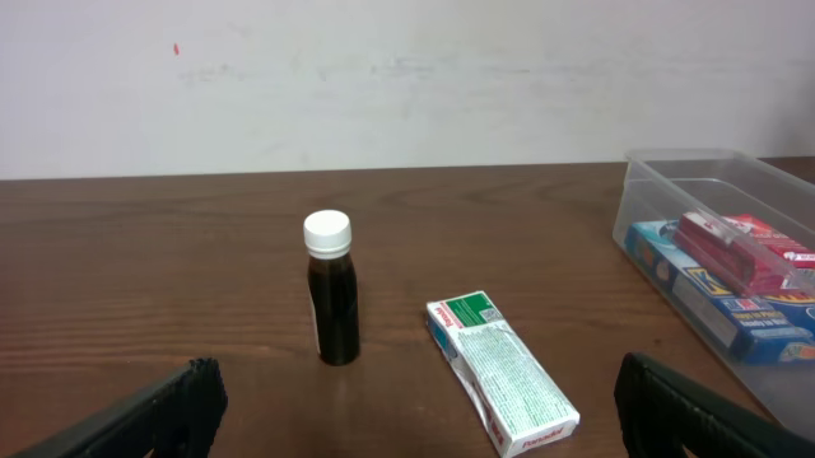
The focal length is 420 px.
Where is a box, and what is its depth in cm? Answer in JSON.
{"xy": [530, 417], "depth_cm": 24.1}
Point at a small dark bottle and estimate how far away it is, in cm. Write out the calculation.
Pixel: (326, 227)
Edges: (310, 289), (356, 285)
Span in the image = sqrt((356 - 310)**2 + (289 - 285)**2) = 46 px
Real span ~ 3.0 cm
Depth = focal length * real span / span in the image = 420 * 3.0 / 46 = 27.4 cm
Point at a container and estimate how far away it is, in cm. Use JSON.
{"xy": [708, 185], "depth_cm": 42.9}
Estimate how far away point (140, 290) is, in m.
0.376
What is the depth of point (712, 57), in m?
0.582
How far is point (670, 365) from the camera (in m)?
0.310
